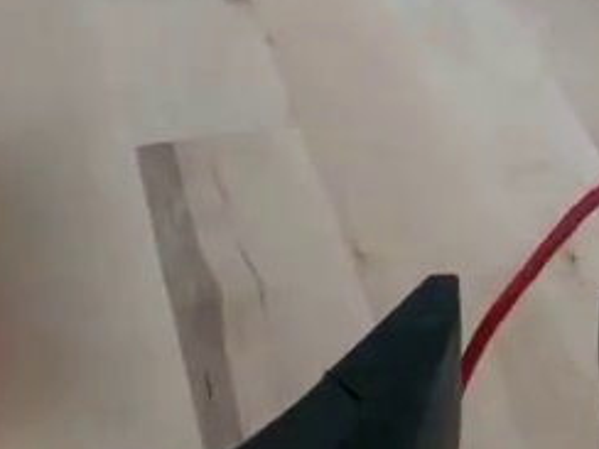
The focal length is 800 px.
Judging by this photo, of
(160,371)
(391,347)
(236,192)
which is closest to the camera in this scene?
(391,347)

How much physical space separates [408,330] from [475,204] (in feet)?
0.438

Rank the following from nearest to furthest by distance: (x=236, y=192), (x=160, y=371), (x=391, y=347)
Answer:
1. (x=391, y=347)
2. (x=160, y=371)
3. (x=236, y=192)

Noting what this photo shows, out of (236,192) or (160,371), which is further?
(236,192)

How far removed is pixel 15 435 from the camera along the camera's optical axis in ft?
0.561

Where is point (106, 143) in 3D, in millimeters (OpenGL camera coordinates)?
(-48, 21, -215)

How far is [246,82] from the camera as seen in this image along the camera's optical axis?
0.234m

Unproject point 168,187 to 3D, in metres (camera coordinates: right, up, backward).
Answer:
(-0.031, 0.010, -0.209)

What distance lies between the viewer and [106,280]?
0.631 ft

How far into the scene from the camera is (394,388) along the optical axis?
73 mm

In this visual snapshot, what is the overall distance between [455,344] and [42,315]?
122 millimetres

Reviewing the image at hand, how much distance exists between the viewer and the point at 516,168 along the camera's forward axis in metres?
0.224

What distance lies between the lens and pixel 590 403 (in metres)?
0.183

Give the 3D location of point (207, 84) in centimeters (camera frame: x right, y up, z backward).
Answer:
(-2.5, 4.0, -23.1)

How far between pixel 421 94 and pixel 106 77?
89 millimetres

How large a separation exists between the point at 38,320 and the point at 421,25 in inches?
5.74

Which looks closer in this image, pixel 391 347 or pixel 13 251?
pixel 391 347

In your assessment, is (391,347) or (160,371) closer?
(391,347)

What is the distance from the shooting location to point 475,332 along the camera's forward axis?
0.626ft

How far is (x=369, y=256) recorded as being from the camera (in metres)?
0.202

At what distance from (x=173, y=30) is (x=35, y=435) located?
4.82 inches

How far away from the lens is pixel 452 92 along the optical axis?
240 mm

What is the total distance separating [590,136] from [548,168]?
22mm
